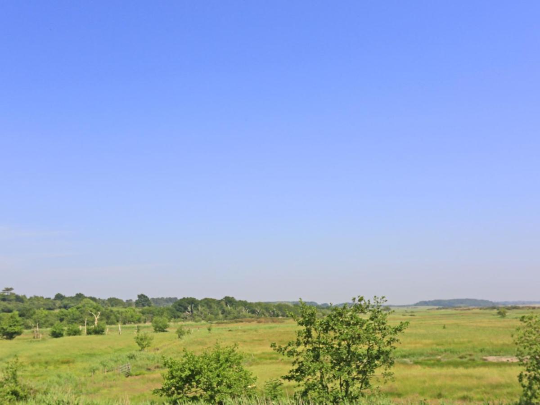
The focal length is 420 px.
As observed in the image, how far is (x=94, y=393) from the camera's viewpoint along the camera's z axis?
43.9 metres

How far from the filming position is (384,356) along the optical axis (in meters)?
21.4

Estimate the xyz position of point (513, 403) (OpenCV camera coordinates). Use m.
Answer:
(14.63, 12.13, 24.81)

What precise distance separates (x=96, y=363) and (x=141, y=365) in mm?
9823

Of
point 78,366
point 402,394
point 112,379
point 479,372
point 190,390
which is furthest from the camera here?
point 78,366

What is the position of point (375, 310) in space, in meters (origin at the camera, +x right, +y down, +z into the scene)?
(5.75, 5.90, 22.57)

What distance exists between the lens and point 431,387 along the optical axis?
37.7m

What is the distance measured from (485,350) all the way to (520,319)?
47530 millimetres

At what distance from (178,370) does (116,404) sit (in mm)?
4137

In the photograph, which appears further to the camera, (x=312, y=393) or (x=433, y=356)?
(x=433, y=356)

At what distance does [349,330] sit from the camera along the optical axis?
2175 cm

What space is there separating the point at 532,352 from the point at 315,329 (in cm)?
1101

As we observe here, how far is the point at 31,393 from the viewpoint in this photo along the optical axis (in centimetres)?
3343

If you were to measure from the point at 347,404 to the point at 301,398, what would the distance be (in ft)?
9.65

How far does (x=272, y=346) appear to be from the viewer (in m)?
23.9

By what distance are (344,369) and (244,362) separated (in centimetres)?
4334

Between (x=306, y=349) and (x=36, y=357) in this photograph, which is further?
(x=36, y=357)

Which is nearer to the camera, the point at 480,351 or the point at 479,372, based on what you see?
the point at 479,372

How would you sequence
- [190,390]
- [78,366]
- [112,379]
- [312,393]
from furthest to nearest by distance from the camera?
[78,366], [112,379], [190,390], [312,393]

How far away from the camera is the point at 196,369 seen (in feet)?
85.8

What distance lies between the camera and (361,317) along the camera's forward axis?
23.2 m

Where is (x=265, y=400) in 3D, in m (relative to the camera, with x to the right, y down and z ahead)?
(-0.22, 10.64, 22.22)

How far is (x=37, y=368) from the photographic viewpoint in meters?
65.5
